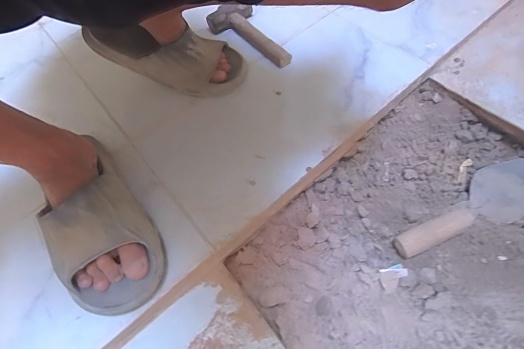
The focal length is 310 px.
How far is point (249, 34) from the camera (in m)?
0.62
